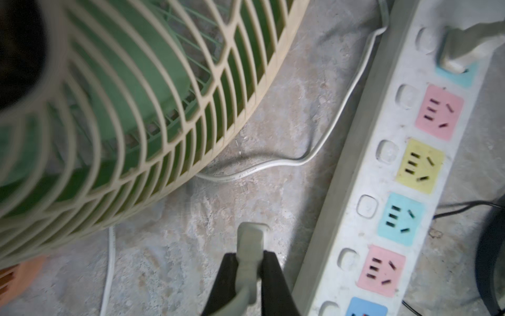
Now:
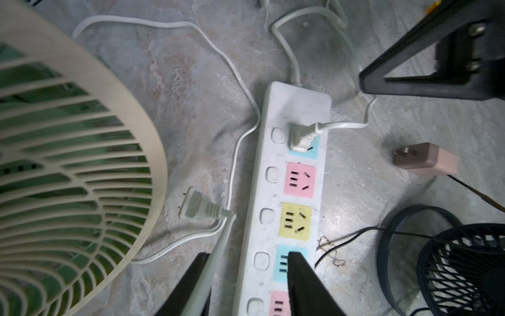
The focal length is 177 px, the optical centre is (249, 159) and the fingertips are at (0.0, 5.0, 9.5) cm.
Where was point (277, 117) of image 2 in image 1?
[432, 11]
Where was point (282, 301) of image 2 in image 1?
[380, 259]
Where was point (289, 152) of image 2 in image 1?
[435, 69]
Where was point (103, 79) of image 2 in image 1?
out of view
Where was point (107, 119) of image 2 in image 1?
out of view
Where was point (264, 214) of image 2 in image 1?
[385, 148]
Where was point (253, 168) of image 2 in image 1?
[360, 92]
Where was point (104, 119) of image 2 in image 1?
out of view
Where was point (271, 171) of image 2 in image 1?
[406, 91]
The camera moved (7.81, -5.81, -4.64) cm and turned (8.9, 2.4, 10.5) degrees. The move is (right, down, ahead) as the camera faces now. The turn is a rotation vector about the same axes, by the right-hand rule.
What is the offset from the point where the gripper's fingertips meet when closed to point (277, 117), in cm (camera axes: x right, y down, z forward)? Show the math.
Same point in image 1: (432, 11)
Lens distortion: small
Without the rotation = (432, 11) rotated by (-8.9, -2.4, -10.5) degrees = (375, 32)
Disparity in x = 375 - 277 = 98 px
Pixels from centre = 375 - 249 = 126 px
Depth = (focal length * move right - pixels from centre * move ahead) / disparity = (177 * 7.81 - 126 * (-4.64)) / 98 = (1382.37 - (-584.64)) / 98 = 1967.01 / 98 = 20.1 cm
Right of the camera: about 3.2 cm
Down from the camera: about -4.5 cm
Offset = (right, down, depth) - fingertips = (3.2, -4.5, 20.1) - (0.0, 5.0, 9.5) = (3.2, -9.5, 10.6) cm
Would the fingertips close on that exact spot? no
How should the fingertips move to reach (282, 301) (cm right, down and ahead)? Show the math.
Same point in image 1: (380, 259)
Lens distortion: small
Without the rotation = (380, 259) rotated by (-8.9, -2.4, -10.5) degrees = (400, 267)
Disparity in x = 400 - 282 = 118 px
Pixels from centre = 400 - 249 = 151 px
Depth = (focal length * move right - pixels from centre * move ahead) / disparity = (177 * 7.81 - 151 * (-4.64)) / 118 = (1382.37 - (-700.64)) / 118 = 2083.01 / 118 = 17.7 cm
Right of the camera: about 3.2 cm
Down from the camera: about 13.2 cm
Offset = (right, down, depth) - fingertips = (3.2, 13.2, 17.7) - (0.0, 5.0, 9.5) = (3.2, 8.2, 8.2) cm
Would the fingertips close on that exact spot? no
